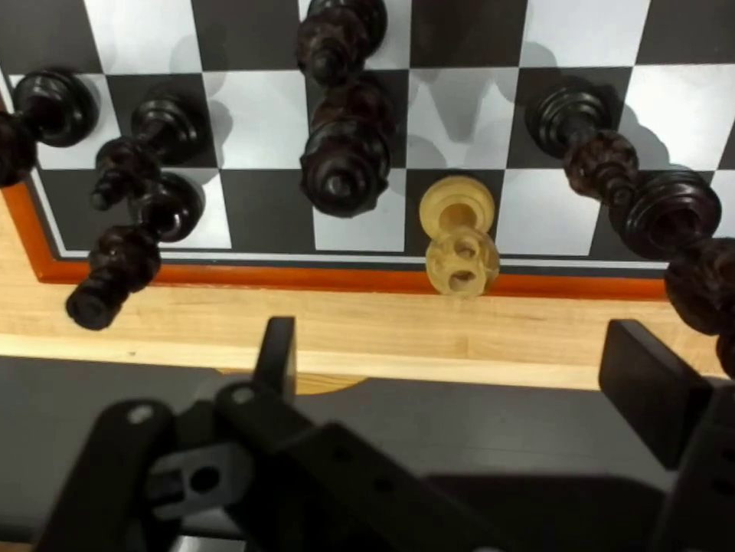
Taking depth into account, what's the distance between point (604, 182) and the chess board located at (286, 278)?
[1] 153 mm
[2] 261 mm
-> 1
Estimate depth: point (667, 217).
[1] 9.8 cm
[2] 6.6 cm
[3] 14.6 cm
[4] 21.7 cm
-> 4
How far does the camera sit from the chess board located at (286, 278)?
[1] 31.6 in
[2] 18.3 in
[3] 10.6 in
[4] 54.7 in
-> 3
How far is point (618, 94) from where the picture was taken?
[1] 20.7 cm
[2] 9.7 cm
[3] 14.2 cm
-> 1
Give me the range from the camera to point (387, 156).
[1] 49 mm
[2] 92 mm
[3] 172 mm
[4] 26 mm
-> 3
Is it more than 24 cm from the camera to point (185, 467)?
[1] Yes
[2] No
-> 2
